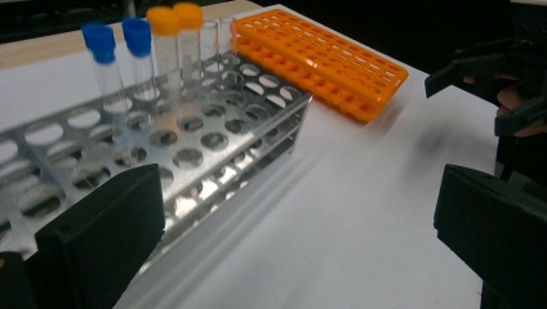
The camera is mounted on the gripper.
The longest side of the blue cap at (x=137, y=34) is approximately 0.9 inches.
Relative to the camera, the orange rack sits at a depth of 14.0 inches.
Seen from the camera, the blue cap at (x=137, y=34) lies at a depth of 6.6 inches.
